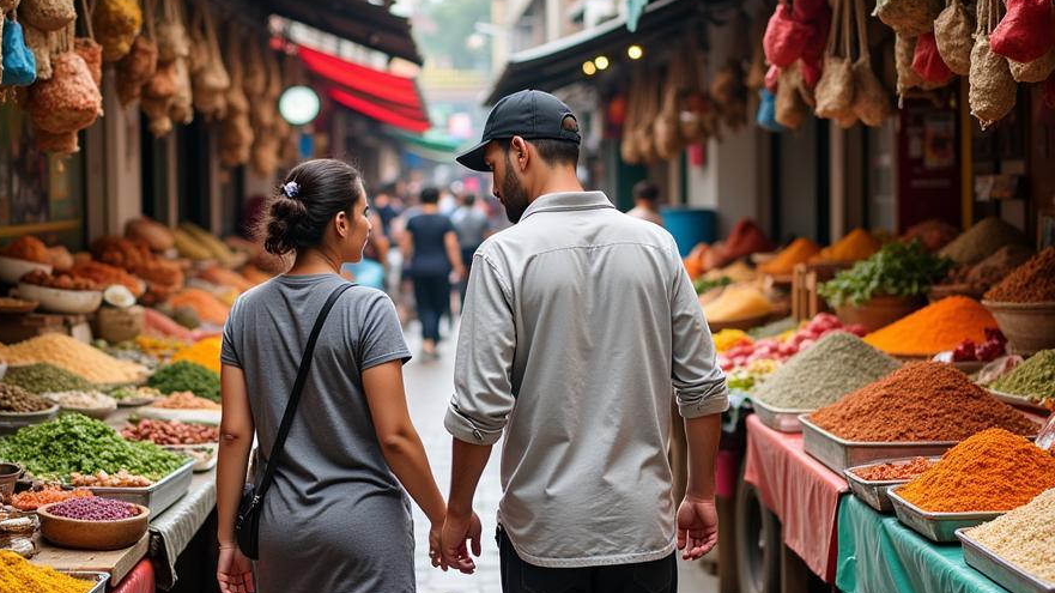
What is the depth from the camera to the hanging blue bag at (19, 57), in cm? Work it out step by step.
Opposite edges: (17, 20), (16, 88)
Actual span across the line of sight ≈ 24.5 cm
Apparent span = √((17 − 16)² + (88 − 20)²) = 68 px
Focal length ≈ 1620 px
Distance from the camera = focal length × actual span / apparent span = 1620 × 24.5 / 68 = 583.7 cm
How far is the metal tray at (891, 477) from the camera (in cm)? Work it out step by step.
Opposite edges: (844, 472), (936, 462)
Actual span across the line of sight ≈ 28.1 cm
Apparent span = √((936 − 844)² + (472 − 462)²) = 93 px
Distance from the camera = focal length × actual span / apparent span = 1620 × 28.1 / 93 = 489.5 cm
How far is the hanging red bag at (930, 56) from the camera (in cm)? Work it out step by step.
Opposite edges: (919, 36), (944, 86)
Actual span across the line of sight ≈ 21.4 cm
Apparent span = √((944 − 919)² + (86 − 36)²) = 56 px
Distance from the camera = focal length × actual span / apparent span = 1620 × 21.4 / 56 = 619.1 cm
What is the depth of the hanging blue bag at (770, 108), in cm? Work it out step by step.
Opposite edges: (765, 84), (776, 132)
Actual span across the line of sight ≈ 31.5 cm
Apparent span = √((776 − 765)² + (132 − 84)²) = 49 px
Distance from the camera = focal length × actual span / apparent span = 1620 × 31.5 / 49 = 1041.4 cm
